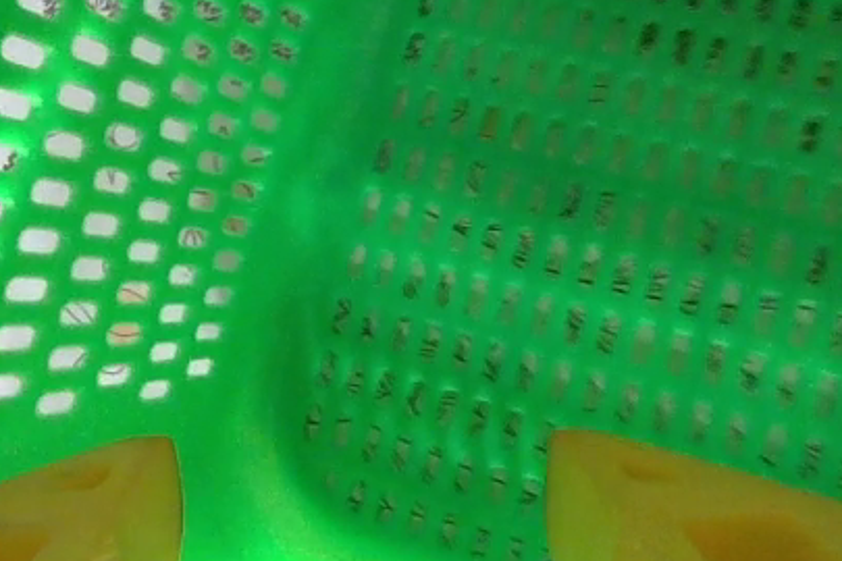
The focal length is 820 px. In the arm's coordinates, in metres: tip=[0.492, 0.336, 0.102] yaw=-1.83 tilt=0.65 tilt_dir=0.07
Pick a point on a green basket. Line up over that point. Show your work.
Green basket: pixel (354, 79)
Spot straight below the gripper: (447, 399)
Error right in the picture ≈ -0.018 m
Error up in the picture ≈ 0.067 m
Picture right, in the arm's axes = (cos(yaw), sin(yaw)) = (cos(-1.83), sin(-1.83)) = (-0.256, -0.967)
Picture up, in the arm's axes = (-sin(yaw), cos(yaw)) = (0.967, -0.256)
Move = error right × picture right + error up × picture up = -0.018 × (-0.256, -0.967) + 0.067 × (0.967, -0.256) = (0.069, 0.000) m
New position = tip + move = (0.492, 0.336) + (0.069, 0.000) = (0.561, 0.336) m
Distance to move = √(0.069² + 0.000²) = 0.069 m
Lined up before the move (within 0.02 m)? 0.069 ≥ 0.02, so no
